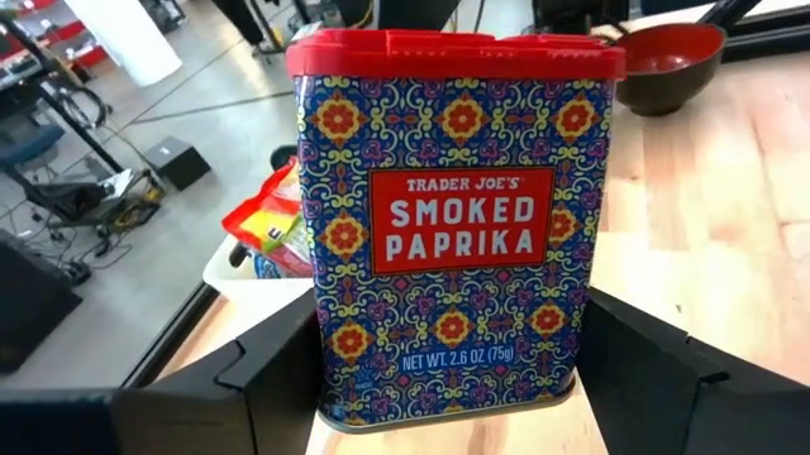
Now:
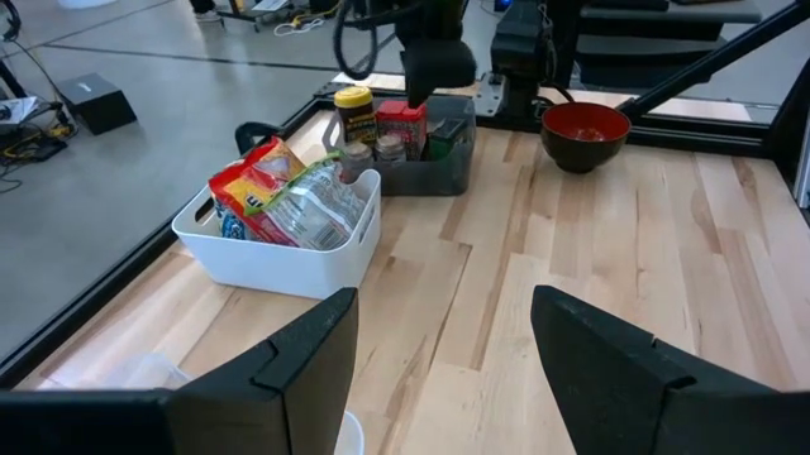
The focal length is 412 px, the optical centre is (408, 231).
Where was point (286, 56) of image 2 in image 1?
hidden
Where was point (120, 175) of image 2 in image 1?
[206, 222]
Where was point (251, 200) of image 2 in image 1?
[273, 233]
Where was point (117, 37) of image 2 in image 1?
[184, 99]
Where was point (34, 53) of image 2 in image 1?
[123, 133]
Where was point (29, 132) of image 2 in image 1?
[130, 201]
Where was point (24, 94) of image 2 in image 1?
[121, 168]
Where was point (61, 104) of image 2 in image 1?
[149, 170]
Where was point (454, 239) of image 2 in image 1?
hidden
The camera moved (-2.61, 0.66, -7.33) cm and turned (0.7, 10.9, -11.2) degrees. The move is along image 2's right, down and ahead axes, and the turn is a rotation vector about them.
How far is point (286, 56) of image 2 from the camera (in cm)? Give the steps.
Match in image 1: hidden, so can't triangulate
Depth by eye: about 375.1 cm
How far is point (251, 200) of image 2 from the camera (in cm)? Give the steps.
Match in image 1: (273, 233)
Lens distortion: small
Without the rotation = (273, 233) rotated by (-0.7, -10.9, 11.2) degrees = (182, 202)
Shift in x = 182 - 251 = -69 px
Pixels from centre = 182 - 408 = -226 px
Depth = (focal length * move right - pixels from centre * move ahead) / shift = (412 * (-2.61) - (-226) * (-7.33)) / (-69) = (-1075.32 - 1656.58) / (-69) = -2731.9 / (-69) = 39.6 cm
